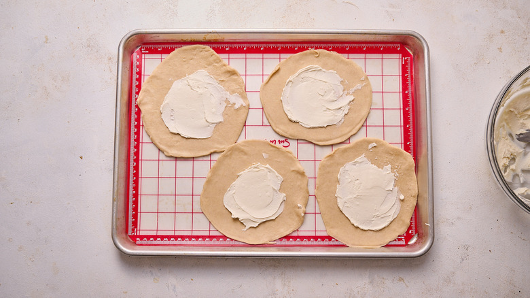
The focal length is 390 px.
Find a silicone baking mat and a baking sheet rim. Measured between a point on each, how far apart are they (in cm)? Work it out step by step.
Silicone baking mat: pixel (186, 177), depth ≈ 57.7 cm
Baking sheet rim: pixel (263, 252), depth ≈ 54.3 cm
Gap across the image ≈ 15.3 cm
Depth gap = 57.7 - 54.3 = 3.4 cm
Distance = sqrt(gap across the image^2 + depth gap^2) = sqrt(15.3^2 + 3.4^2) = 15.7 cm
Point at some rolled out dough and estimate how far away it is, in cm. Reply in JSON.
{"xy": [164, 83], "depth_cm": 58.1}
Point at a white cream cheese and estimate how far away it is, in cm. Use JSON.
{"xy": [196, 105], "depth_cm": 57.7}
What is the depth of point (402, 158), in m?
0.566
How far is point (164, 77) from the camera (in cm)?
58.1
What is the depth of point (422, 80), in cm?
57.1
